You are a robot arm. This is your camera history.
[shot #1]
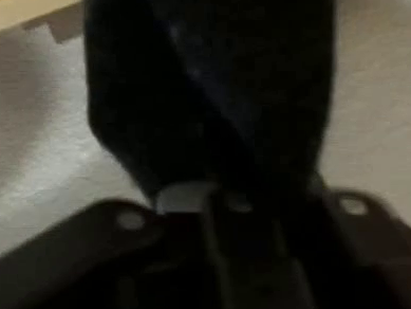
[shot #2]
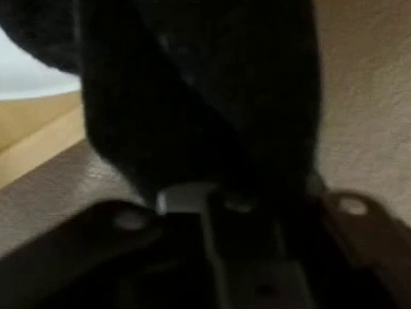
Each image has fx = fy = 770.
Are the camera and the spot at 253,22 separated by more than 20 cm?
nope
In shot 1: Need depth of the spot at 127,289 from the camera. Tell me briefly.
12 cm or so.
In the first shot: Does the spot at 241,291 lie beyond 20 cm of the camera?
nope
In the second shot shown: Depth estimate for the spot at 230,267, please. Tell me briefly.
10 cm, roughly.
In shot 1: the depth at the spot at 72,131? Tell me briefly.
I'd say 51 cm.
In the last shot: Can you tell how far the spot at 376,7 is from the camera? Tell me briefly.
It's roughly 52 cm from the lens.
